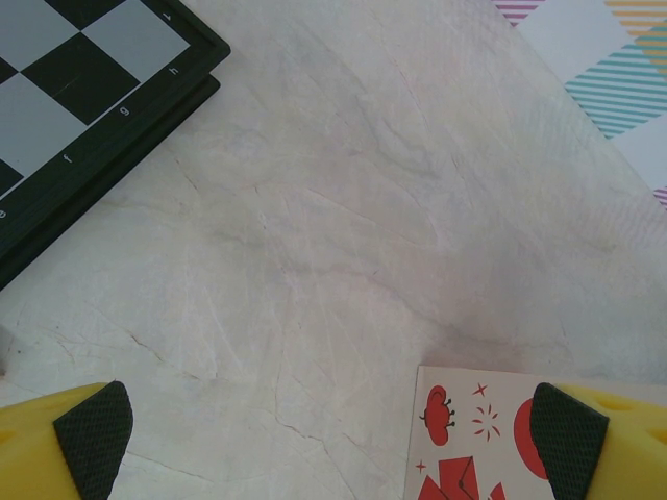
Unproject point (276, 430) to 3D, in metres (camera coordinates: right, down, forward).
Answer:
(-0.032, 0.113, 0.256)

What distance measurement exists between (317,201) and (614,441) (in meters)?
0.252

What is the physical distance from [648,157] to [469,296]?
12.58 inches

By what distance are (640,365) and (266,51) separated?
1.545 feet

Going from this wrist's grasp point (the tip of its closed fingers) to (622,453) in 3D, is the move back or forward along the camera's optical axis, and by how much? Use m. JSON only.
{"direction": "back", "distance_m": 0.026}

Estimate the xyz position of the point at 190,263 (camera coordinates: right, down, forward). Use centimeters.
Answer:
(-8.6, 0.7, 25.7)

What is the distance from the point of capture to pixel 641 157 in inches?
18.73

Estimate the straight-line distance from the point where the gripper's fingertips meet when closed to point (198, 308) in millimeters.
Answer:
180

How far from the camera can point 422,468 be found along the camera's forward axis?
0.912 ft

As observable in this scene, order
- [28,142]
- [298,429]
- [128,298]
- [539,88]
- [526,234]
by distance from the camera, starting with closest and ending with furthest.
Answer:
[28,142] → [128,298] → [298,429] → [526,234] → [539,88]

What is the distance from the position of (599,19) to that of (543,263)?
25.3cm

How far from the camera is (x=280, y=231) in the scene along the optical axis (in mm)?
287

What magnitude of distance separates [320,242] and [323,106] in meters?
0.112

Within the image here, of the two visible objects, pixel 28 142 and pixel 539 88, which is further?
pixel 539 88

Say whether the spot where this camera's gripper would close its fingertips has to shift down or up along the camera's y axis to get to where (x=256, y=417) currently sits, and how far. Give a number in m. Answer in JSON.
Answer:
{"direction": "down", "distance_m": 0.068}

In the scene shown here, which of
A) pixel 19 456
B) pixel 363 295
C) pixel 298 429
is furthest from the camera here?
pixel 363 295

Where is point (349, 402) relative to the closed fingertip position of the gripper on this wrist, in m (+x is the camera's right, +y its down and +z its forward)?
(0.014, 0.069, 0.188)

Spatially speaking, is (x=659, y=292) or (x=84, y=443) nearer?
(x=84, y=443)

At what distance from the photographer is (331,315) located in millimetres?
289

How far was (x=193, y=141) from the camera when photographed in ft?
0.903

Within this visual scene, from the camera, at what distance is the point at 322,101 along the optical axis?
0.326m

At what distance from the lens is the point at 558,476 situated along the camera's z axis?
0.085 meters

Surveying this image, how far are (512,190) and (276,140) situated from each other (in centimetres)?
23.7

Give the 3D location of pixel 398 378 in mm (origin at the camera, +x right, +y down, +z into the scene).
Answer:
(52, 94, 300)

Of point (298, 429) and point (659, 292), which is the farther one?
point (659, 292)

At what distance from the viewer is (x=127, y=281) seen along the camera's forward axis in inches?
9.45

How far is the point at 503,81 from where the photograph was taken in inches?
16.80
